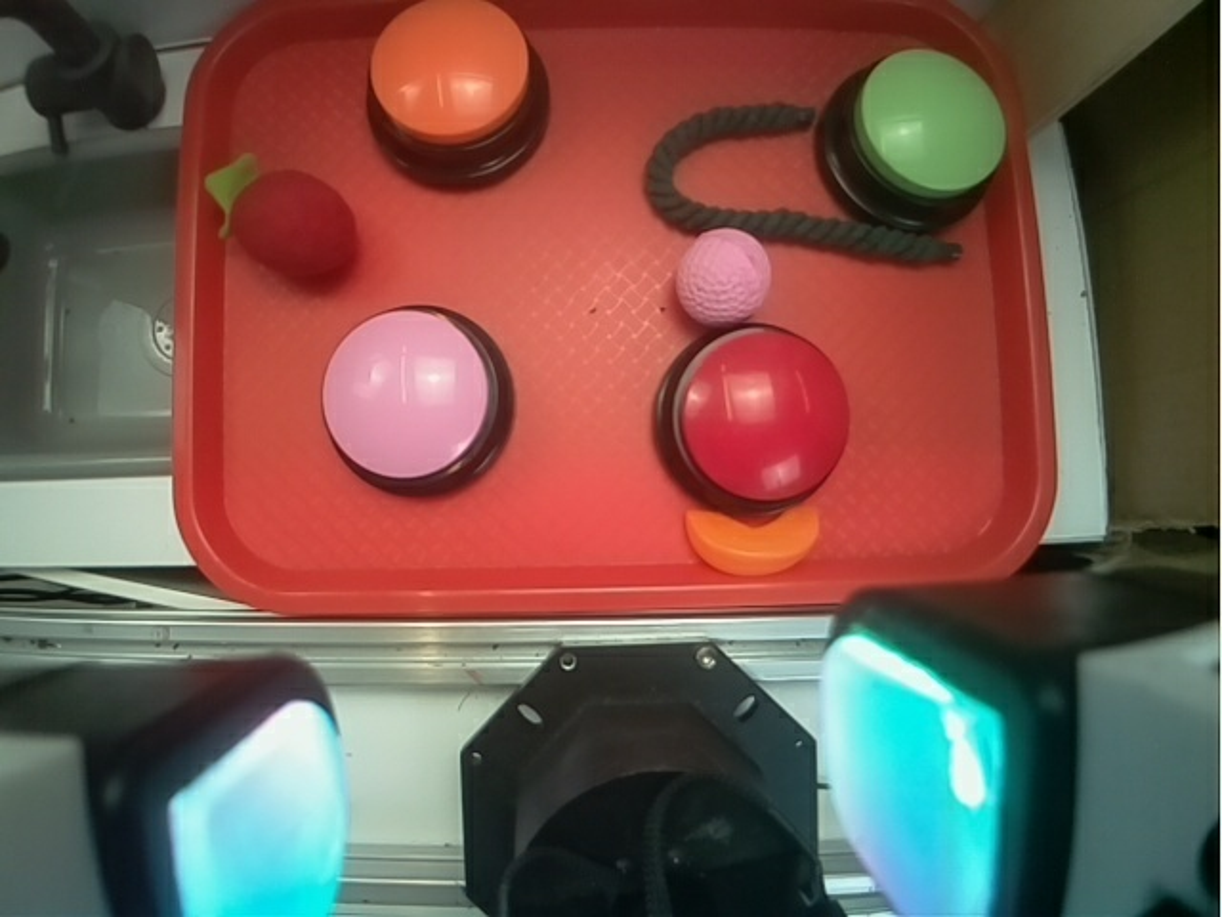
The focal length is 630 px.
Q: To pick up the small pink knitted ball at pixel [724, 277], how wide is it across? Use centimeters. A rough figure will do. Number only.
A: 4
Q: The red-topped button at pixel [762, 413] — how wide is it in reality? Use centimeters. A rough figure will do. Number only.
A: 7
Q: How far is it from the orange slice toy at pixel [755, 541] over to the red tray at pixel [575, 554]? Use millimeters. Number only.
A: 81
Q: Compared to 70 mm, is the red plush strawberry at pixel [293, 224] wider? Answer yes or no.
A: No
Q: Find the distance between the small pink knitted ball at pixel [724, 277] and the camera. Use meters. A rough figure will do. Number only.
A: 0.26
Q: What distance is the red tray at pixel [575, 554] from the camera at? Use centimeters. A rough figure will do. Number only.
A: 29
